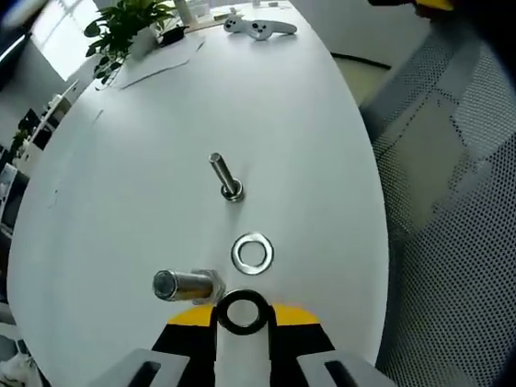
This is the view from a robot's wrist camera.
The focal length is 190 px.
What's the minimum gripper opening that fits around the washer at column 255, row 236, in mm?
36
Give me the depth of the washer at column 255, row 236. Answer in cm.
16.8
